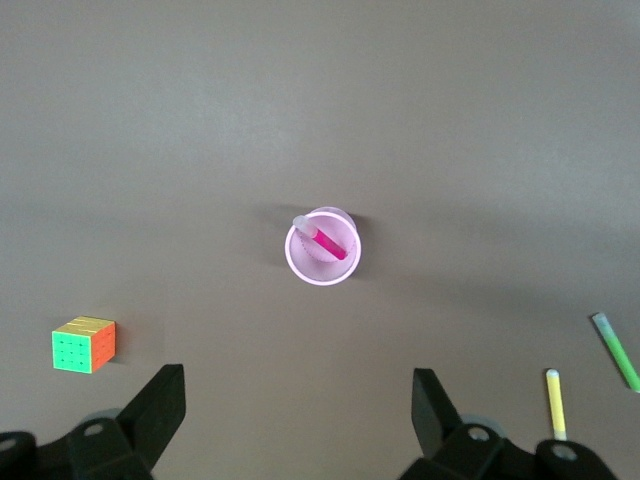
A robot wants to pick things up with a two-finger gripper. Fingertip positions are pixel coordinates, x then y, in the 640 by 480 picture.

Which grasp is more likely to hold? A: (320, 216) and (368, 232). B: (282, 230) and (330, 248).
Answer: B

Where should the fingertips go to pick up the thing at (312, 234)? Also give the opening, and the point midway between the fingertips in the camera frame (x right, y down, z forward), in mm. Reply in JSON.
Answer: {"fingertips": [[276, 243], [330, 235]], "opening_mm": 69, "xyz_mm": [-24, -6, 478]}

